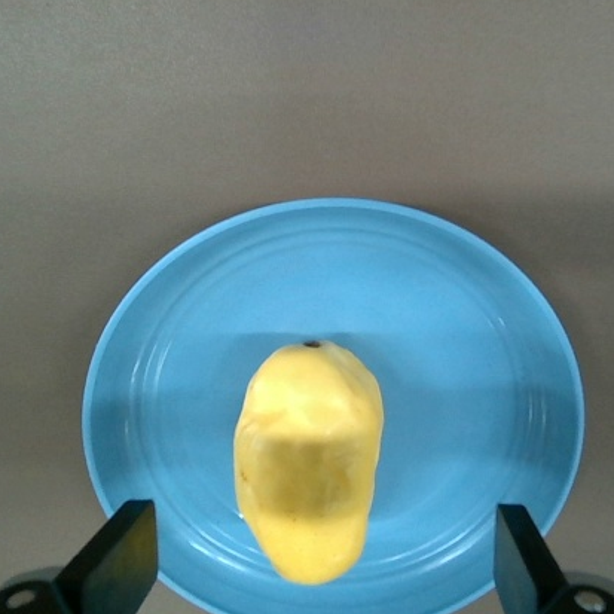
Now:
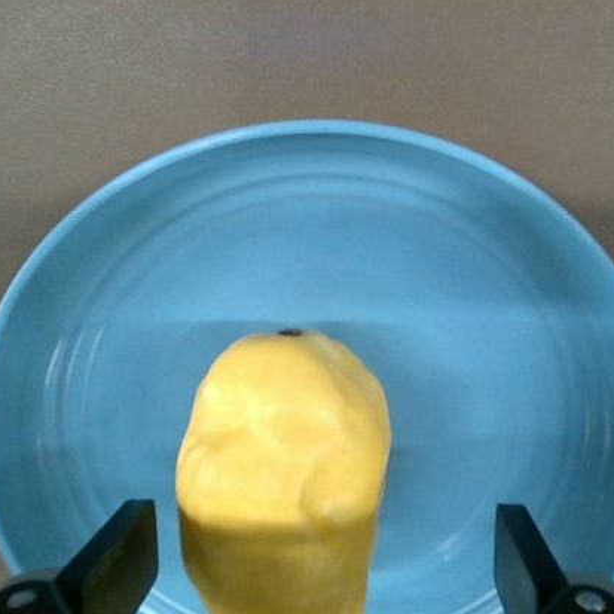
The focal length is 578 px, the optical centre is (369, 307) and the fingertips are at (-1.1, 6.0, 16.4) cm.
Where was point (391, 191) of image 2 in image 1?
[384, 239]
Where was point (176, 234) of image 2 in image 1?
[226, 270]
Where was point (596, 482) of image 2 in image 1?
[537, 450]
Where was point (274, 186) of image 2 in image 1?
[298, 237]
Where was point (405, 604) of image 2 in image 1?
[397, 545]
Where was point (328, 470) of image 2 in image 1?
[341, 438]
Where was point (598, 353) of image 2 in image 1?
[536, 355]
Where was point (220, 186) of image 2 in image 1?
[259, 238]
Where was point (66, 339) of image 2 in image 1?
[146, 347]
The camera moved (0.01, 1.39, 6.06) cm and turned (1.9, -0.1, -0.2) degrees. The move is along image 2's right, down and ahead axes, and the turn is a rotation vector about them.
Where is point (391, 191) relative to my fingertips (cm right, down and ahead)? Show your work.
In image 1: (384, 239)
Lens distortion: small
With the camera's turn undone = (384, 239) rotated by (-1.9, 0.1, 0.2) degrees = (385, 258)
Shift in y = 258 - 191 = 67 px
Pixels from centre = 258 - 307 = -49 px
Depth = (focal length * move down - pixels from centre * move ahead) / shift = (578 * 1.39 - (-49) * 6.06) / 67 = (803.42 - (-296.94)) / 67 = 1100.36 / 67 = 16.4 cm
Right of the camera = (x - centre x) * depth / focal length = (391 - 369) * 16.4 / 578 = 0.6 cm
Down from the camera = (y - centre y) * depth / focal length = (191 - 307) * 16.4 / 578 = -3.3 cm
Offset = (right, down, depth) - fingertips = (0.6, -3.3, 16.4) - (-1.1, 6.0, 16.4) = (1.7, -9.3, 0.0) cm
If I closed now, would that point be between the fingertips? no
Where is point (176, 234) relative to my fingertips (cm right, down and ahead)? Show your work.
In image 1: (226, 270)
Lens distortion: small
With the camera's turn undone = (226, 270) rotated by (-1.9, 0.1, 0.2) degrees = (227, 289)
Shift in y = 289 - 234 = 55 px
Pixels from centre = 289 - 307 = -18 px
Depth = (focal length * move down - pixels from centre * move ahead) / shift = (578 * 1.39 - (-18) * 6.06) / 55 = (803.42 - (-109.08)) / 55 = 912.5 / 55 = 16.6 cm
Right of the camera = (x - centre x) * depth / focal length = (176 - 369) * 16.6 / 578 = -5.5 cm
Down from the camera = (y - centre y) * depth / focal length = (234 - 307) * 16.6 / 578 = -2.1 cm
Offset = (right, down, depth) - fingertips = (-5.5, -2.1, 16.6) - (-1.1, 6.0, 16.4) = (-4.4, -8.1, 0.2) cm
If I closed now, would that point be between the fingertips? no
